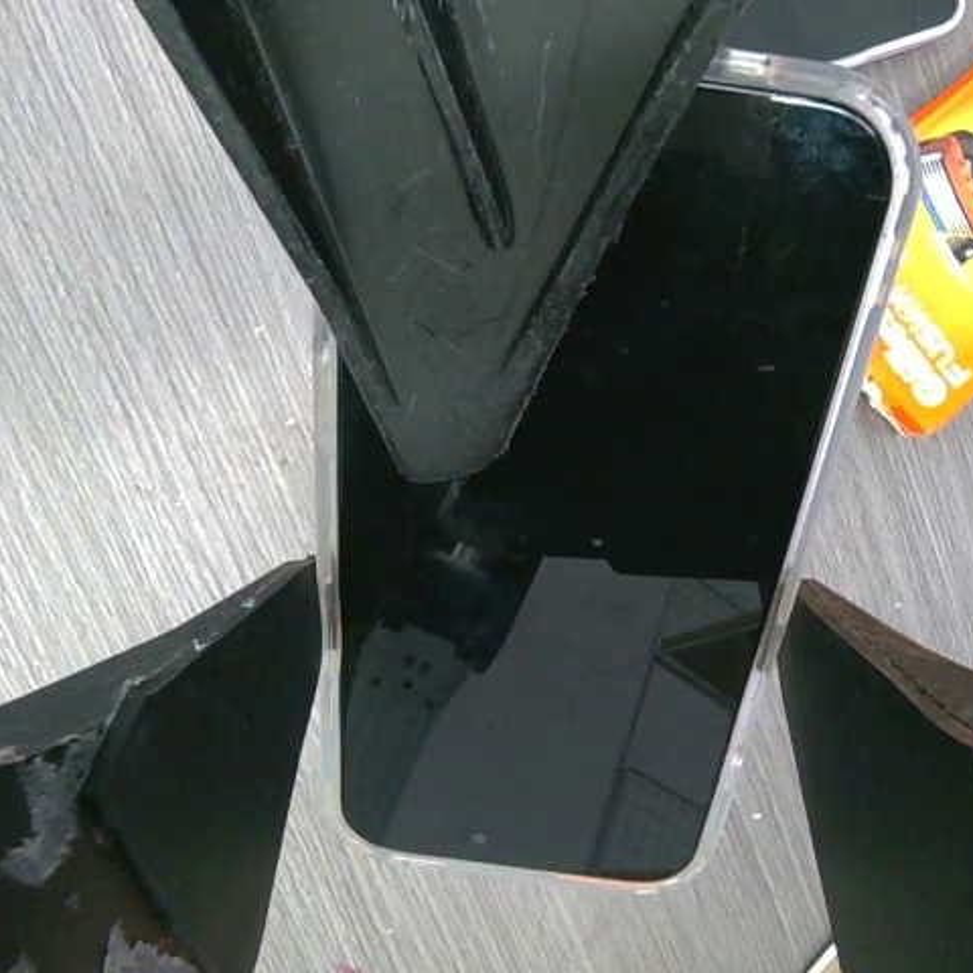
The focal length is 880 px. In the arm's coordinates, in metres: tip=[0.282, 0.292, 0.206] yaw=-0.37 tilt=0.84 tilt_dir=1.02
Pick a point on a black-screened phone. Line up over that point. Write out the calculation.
Black-screened phone: pixel (576, 509)
Where the gripper would land: (550, 588)
Offset right in the picture: about 0.001 m
Offset up in the picture: about 0.014 m
Picture right, in the arm's axes = (cos(yaw), sin(yaw)) = (cos(-0.37), sin(-0.37)) = (0.932, -0.362)
Picture up, in the arm's axes = (-sin(yaw), cos(yaw)) = (0.362, 0.932)
Move = offset right * picture right + offset up * picture up = 0.001 * (0.932, -0.362) + 0.014 * (0.362, 0.932) = (0.006, 0.013) m
Goal = tip + move = (0.282, 0.292) + (0.006, 0.013) = (0.288, 0.305) m
Distance to move = sqrt(0.006^2 + 0.013^2) = 0.014 m
Lined up before moving (within 0.02 m)? 0.014 < 0.02, so yes
